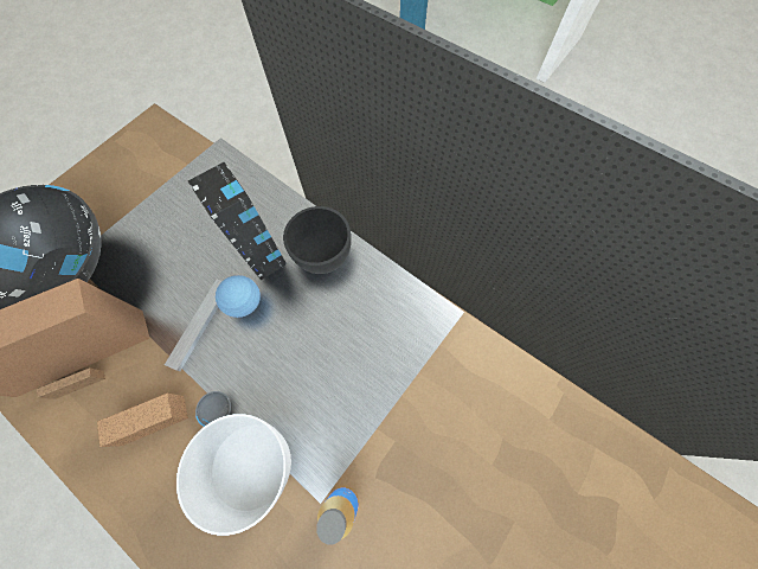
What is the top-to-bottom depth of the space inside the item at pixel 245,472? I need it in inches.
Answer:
3in.
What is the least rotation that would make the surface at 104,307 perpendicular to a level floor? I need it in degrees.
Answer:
0°.
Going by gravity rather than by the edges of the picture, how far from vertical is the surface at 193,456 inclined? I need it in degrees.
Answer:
7°.
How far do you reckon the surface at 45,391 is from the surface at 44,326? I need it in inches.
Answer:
6in.
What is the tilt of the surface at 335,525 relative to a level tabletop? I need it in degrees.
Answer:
0°.
